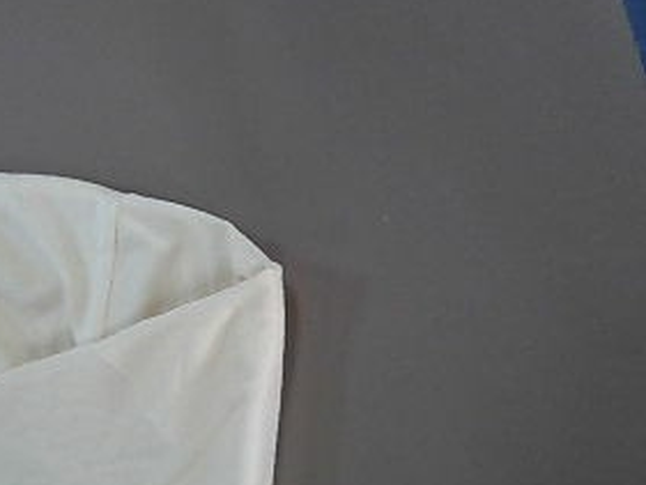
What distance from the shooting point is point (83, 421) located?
418 millimetres

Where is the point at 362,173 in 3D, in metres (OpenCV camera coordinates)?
(0.014, -0.025, 0.391)

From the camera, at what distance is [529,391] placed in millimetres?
358

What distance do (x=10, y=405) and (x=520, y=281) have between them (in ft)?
0.698

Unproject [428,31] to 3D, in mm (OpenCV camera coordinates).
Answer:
(38, -76, 384)

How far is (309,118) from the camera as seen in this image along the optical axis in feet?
1.320

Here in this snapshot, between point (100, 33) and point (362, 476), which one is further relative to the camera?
point (100, 33)

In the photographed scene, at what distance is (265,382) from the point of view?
385 millimetres

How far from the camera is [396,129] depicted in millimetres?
387

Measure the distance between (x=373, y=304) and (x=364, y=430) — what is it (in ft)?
0.151

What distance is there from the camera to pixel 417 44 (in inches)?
15.20

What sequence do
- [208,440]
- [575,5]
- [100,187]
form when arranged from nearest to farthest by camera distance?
[575,5], [208,440], [100,187]

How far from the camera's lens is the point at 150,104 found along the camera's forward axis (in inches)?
17.06

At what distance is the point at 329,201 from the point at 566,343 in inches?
4.06

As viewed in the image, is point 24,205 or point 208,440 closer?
point 208,440

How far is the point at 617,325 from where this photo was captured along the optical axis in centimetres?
34.7

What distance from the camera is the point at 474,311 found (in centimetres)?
36.9

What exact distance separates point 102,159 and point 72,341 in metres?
0.075

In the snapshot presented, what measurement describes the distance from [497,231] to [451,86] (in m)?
0.055

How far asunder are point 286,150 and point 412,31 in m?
0.065

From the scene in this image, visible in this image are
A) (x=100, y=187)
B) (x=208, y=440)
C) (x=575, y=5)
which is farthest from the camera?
(x=100, y=187)

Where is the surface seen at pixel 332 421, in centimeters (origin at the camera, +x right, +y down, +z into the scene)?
(0.3, 6.6, 38.9)

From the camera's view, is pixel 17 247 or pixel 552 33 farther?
pixel 17 247
